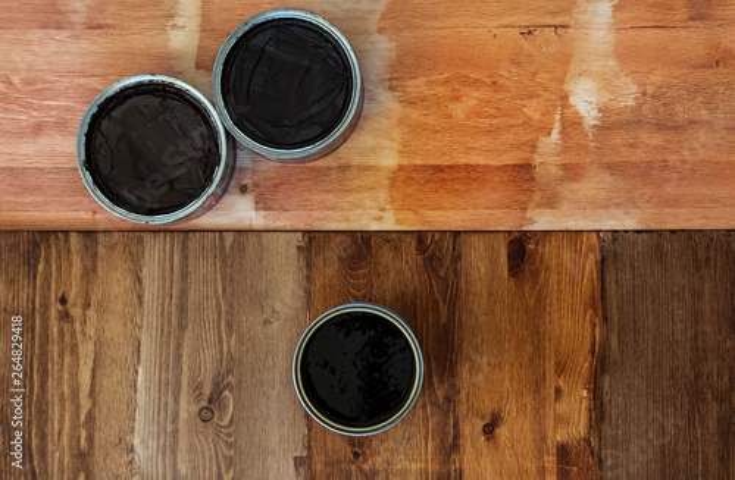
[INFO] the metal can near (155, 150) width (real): 10.1 centimeters
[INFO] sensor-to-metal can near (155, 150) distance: 57.9 centimeters
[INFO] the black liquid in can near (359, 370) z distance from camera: 57.5 centimeters
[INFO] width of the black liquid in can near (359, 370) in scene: 8.5 centimeters
